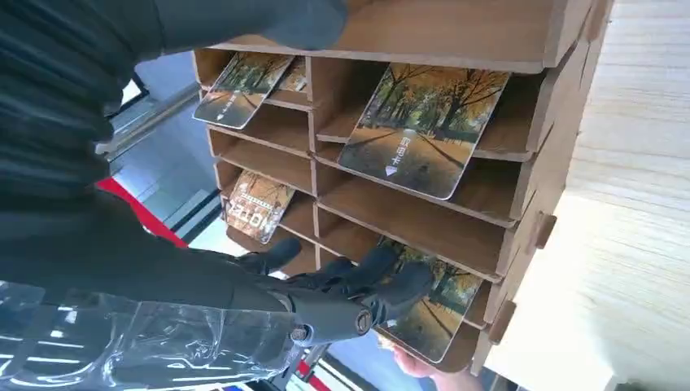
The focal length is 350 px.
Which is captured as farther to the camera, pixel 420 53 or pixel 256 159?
pixel 256 159

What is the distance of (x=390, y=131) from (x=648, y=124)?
0.129 m

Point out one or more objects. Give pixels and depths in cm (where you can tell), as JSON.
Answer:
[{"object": "card", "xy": [430, 314], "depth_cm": 16.3}, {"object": "cardboard rack", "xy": [520, 171]}]

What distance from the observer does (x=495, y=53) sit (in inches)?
4.52

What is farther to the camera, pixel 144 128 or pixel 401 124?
pixel 144 128

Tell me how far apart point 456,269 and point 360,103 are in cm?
10.0

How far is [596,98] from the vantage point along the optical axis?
0.175 metres

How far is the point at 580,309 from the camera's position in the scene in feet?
0.985

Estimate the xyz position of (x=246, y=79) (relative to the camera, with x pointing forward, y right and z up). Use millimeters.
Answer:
(211, -60, 71)

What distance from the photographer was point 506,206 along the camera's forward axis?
0.444 feet

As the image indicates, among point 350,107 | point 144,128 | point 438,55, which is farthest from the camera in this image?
point 144,128

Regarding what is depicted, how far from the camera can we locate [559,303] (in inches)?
12.29

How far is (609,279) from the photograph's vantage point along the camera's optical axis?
0.256m

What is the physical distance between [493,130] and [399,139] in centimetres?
3.6

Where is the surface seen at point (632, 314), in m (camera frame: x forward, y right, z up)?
(0.266, 0.219, -0.089)

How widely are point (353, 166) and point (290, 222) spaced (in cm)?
8.5

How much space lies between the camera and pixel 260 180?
0.809ft

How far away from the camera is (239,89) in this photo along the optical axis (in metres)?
0.208
